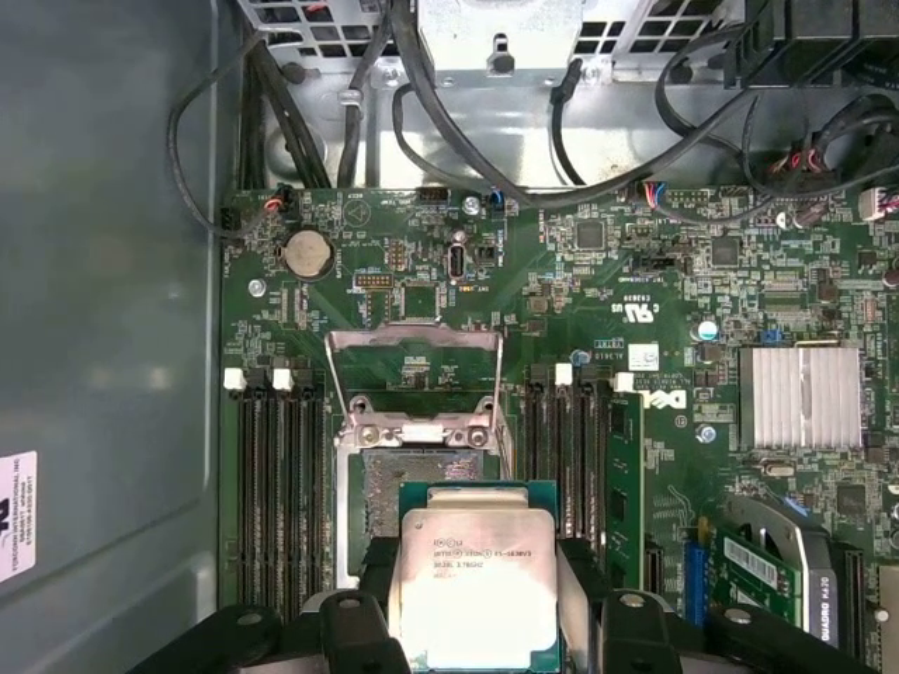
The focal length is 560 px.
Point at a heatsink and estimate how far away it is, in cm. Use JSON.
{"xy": [801, 393], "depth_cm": 22.5}
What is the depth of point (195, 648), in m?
0.095
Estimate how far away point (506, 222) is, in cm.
24.3
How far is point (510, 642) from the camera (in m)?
0.152
